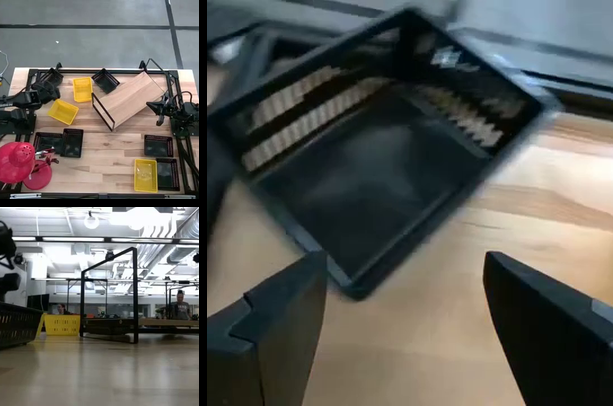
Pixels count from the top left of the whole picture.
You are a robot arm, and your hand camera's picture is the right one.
What's the straight distance from the surface at (320, 196) over to the black basket @ (376, 142)? Reply in plain English.
Answer:
Looks like 5.6 cm.
what is distance between the surface at (485, 129) and the surface at (402, 343)
Reply in plain English.
Answer:
It's about 14.2 cm.
Tell me if the black basket @ (376, 142) is beyond 10 cm from the camera.
Answer:
Yes
Which of the surface at (402, 343) and the surface at (461, 134) is at the greater distance from the camera? Reply in plain English.
Answer:
I'd go with the surface at (461, 134).
Quick one: depth of the surface at (320, 196)? Reply in plain English.
Answer:
The surface at (320, 196) sits about 21.5 cm away.
camera to the surface at (588, 379) distance pls
Reply in plain English.
Answer:
It's about 6.6 cm away.
Compute the depth of the surface at (242, 77) in camera coordinates. Reply in plain English.
Answer:
Estimated at 23.0 cm.
